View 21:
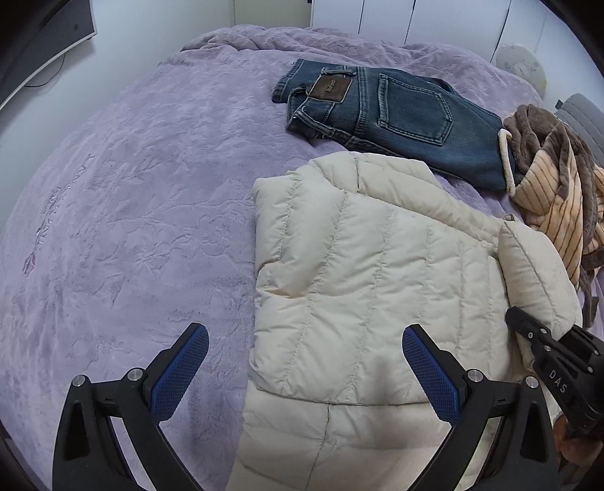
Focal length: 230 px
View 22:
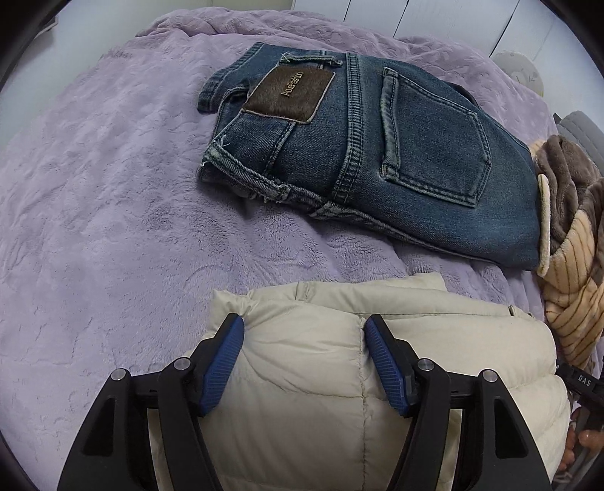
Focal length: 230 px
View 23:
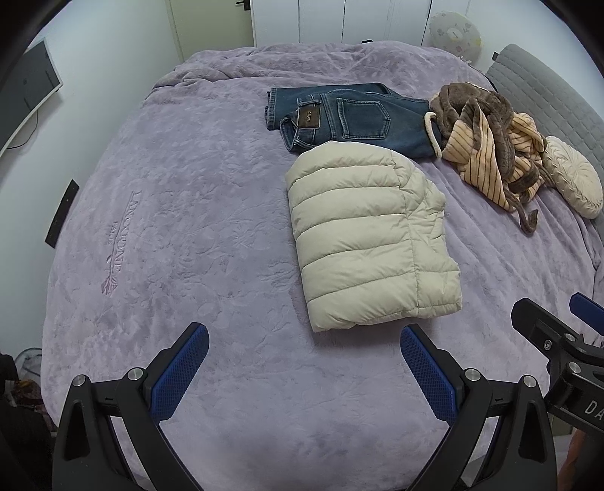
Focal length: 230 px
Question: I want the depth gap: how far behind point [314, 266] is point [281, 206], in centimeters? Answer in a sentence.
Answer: It's 11.6 cm farther away.

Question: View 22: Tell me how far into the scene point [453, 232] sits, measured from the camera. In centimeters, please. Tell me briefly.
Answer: 15.6 cm.

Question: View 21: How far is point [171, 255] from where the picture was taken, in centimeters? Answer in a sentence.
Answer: It's 19.4 cm away.

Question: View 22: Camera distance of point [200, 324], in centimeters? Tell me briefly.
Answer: 11.0 cm from the camera.

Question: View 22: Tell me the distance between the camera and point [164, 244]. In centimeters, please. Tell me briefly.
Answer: 12.2 cm or so.

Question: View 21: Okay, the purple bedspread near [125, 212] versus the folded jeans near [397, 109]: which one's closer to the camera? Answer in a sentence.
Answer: It's the purple bedspread.

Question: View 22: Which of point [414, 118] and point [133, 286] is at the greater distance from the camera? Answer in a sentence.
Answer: My answer is point [414, 118].

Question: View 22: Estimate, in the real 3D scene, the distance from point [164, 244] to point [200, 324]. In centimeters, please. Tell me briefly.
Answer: Somewhere around 5.4 cm.

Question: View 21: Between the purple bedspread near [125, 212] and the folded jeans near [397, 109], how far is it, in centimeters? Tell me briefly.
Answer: approx 39.6 cm

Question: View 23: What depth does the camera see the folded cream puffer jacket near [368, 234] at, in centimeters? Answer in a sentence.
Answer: I'd say 28.5 cm.

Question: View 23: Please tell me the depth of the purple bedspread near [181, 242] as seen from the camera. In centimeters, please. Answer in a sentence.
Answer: It's about 37.5 cm away.

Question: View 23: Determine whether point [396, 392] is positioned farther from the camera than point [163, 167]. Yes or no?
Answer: no

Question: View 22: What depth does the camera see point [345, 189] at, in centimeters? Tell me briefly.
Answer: Looks like 13.4 cm.

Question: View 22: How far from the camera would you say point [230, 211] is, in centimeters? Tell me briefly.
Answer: Around 14.3 cm.

